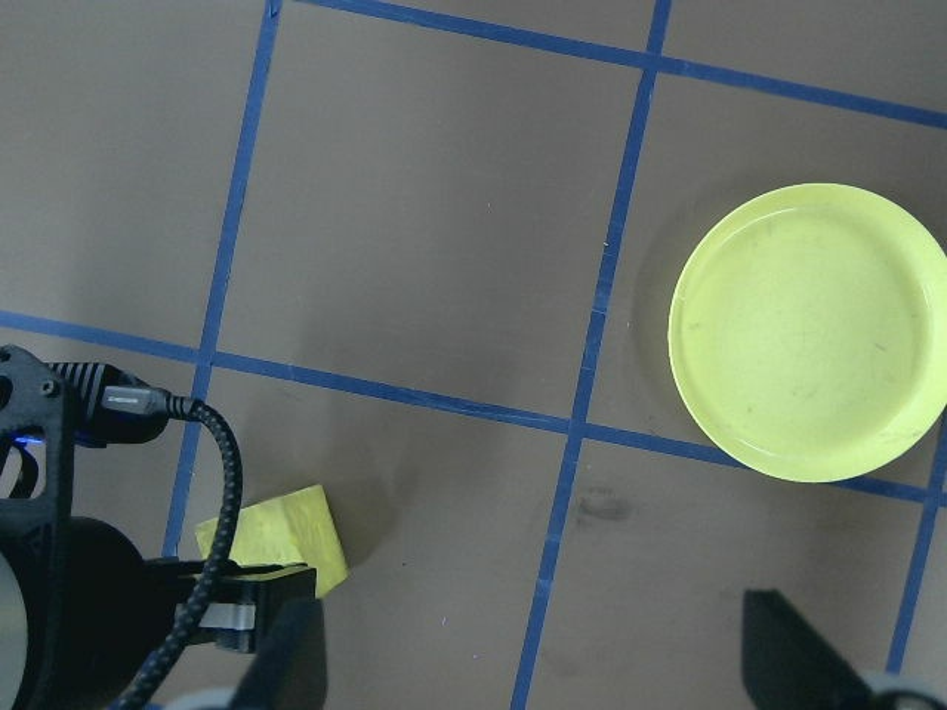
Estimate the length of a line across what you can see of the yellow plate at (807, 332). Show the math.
Physical size ≈ 18.5 cm
Opposite edges: (807, 185), (807, 481)
Apparent size = 481 - 185 = 296 px
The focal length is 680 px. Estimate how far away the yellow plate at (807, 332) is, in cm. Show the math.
Distance from the camera = focal length * physical size / apparent size = 680 * 18.5 / 296 = 42.5 cm
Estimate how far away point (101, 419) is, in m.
0.287
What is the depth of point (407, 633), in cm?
44.9
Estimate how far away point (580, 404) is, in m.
0.442
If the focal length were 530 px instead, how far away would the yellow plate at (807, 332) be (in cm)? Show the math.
Distance from the camera = focal length * physical size / apparent size = 530 * 18.5 / 296 = 33.1 cm
